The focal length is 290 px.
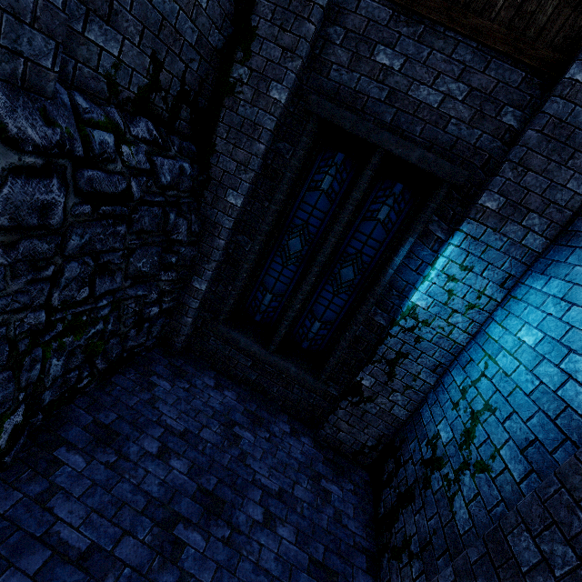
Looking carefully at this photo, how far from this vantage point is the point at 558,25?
3.29 metres

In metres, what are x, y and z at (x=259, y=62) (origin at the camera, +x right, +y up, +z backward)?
(-0.41, 2.99, -3.80)

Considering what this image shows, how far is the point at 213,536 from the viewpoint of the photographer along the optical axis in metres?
3.07

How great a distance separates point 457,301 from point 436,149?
2.05 meters

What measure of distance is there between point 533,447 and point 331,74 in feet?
15.6

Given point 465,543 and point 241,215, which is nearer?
point 465,543

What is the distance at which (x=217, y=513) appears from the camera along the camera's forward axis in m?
3.28

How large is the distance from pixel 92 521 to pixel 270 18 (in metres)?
5.88

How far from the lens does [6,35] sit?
5.82 feet

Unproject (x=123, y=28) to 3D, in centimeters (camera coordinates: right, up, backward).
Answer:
(-153, 239, -265)

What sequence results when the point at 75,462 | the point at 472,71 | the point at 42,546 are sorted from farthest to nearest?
the point at 472,71 → the point at 75,462 → the point at 42,546

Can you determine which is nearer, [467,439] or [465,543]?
[465,543]

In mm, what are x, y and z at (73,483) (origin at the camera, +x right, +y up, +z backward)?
(-2174, -1920, -2904)

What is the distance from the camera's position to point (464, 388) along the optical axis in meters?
3.81

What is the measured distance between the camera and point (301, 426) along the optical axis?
16.7ft

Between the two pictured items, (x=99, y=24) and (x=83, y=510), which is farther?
(x=83, y=510)

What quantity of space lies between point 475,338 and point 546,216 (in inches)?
69.5

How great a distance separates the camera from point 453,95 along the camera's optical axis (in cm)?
368

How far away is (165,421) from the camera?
397 centimetres

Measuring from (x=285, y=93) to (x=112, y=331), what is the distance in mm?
3866

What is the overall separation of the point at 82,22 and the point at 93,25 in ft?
0.32

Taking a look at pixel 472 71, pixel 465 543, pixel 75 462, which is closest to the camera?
pixel 465 543

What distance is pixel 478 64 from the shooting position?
11.6 ft
